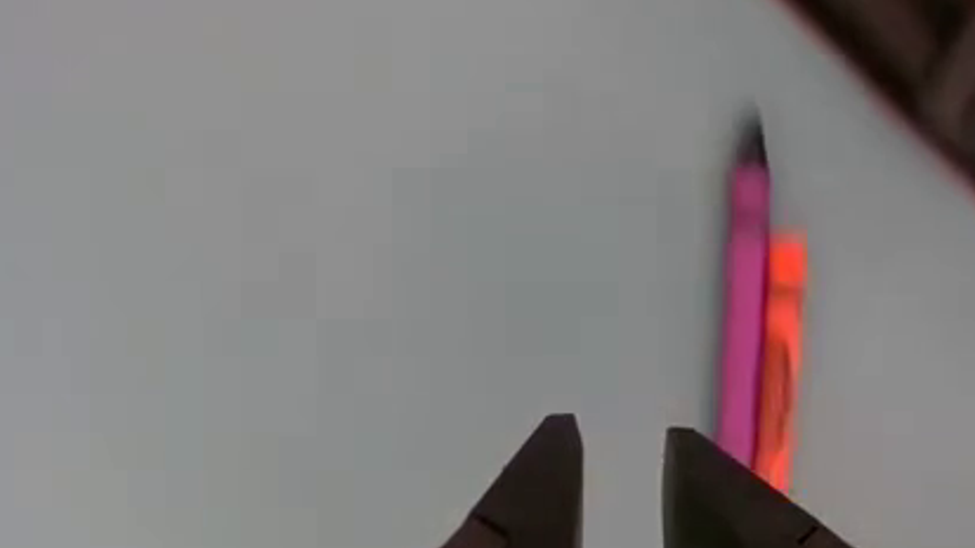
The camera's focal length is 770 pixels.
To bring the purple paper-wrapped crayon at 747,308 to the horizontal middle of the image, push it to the left.
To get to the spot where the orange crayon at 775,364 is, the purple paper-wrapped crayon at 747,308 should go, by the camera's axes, 0.007 metres right, 0.013 metres down and 0.002 metres forward.
